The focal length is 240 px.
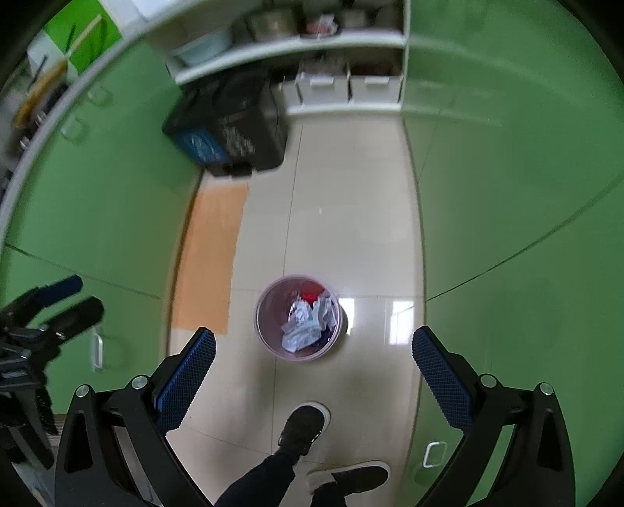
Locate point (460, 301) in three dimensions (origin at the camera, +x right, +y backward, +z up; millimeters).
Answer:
(293, -411, -75)

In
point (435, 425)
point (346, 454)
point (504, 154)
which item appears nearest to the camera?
point (504, 154)

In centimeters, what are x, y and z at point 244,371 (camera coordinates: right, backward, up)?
(-22.5, -70.5, -35.1)

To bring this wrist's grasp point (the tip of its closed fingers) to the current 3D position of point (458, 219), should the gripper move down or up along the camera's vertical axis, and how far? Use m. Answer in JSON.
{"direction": "up", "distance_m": 0.128}

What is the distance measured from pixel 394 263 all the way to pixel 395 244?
0.064 metres

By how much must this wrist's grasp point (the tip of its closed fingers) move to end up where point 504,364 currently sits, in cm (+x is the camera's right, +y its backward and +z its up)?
(25.5, -9.5, -9.8)

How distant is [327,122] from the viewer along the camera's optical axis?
2.957 ft

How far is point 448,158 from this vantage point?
43.8 cm

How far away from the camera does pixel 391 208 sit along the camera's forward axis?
0.756 m

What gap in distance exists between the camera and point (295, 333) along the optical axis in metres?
0.659

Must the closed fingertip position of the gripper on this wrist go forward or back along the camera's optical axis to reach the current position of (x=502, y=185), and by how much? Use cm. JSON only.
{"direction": "forward", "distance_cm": 11.4}

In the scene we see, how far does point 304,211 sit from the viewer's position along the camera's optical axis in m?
0.805

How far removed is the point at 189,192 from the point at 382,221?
785 millimetres

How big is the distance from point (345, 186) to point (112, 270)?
82.6cm

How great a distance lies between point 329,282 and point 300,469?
0.661m

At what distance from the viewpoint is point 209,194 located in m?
0.908

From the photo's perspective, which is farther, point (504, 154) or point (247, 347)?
point (247, 347)

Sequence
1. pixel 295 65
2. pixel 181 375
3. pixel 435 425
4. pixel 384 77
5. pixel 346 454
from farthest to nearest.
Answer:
pixel 295 65, pixel 384 77, pixel 346 454, pixel 435 425, pixel 181 375

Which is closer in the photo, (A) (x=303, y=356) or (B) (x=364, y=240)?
(A) (x=303, y=356)

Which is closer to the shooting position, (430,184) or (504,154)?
(504,154)

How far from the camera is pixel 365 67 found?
2.399 ft

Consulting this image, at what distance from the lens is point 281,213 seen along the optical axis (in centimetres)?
82.0

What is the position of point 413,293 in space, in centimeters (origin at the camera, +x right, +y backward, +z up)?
(30.2, -67.9, -8.9)

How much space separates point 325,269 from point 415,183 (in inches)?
17.62

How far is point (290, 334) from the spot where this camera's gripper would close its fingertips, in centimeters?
55.6

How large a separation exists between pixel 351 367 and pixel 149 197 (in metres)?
0.874

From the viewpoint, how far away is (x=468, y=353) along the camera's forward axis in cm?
34.3
